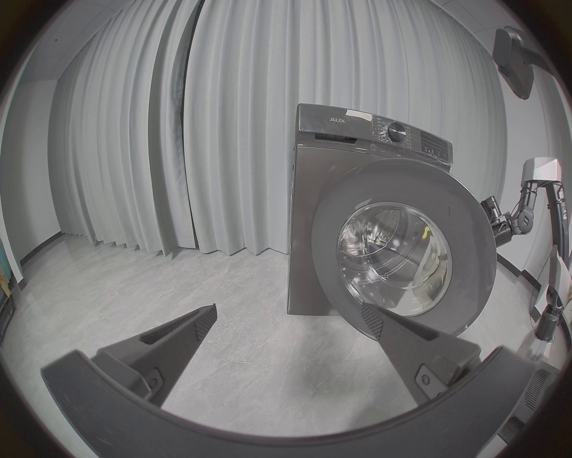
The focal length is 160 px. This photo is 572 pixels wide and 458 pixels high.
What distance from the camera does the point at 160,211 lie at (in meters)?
0.918

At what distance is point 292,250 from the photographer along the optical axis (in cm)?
52.9

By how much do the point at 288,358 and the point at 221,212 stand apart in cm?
90.5

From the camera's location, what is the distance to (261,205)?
103.3 centimetres

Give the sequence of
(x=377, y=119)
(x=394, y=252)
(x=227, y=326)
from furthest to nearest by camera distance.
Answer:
(x=227, y=326) > (x=394, y=252) > (x=377, y=119)

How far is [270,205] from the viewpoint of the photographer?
3.420 feet

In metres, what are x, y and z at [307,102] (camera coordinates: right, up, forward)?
(0.132, 0.756, 0.765)

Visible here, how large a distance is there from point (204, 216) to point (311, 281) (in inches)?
33.89

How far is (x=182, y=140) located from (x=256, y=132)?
1.638ft

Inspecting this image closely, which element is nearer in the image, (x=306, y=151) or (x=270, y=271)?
(x=306, y=151)

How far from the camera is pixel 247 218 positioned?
1.058 meters

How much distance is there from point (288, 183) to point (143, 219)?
108.0 centimetres

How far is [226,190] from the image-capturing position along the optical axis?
0.949 meters

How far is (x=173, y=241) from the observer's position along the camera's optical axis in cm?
107.2

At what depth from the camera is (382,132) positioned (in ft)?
1.170

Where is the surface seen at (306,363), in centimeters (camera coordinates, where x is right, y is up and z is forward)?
(8.0, -51.6, 47.9)

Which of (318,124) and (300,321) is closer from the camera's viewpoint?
(318,124)

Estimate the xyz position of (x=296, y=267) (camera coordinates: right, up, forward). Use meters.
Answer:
(0.040, -0.140, 0.556)

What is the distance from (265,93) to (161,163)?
818mm

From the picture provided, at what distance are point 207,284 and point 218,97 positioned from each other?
1.124 meters

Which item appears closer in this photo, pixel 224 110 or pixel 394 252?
pixel 394 252

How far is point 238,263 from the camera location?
105.8 cm

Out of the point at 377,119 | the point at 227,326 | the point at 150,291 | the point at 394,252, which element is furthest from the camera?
the point at 150,291
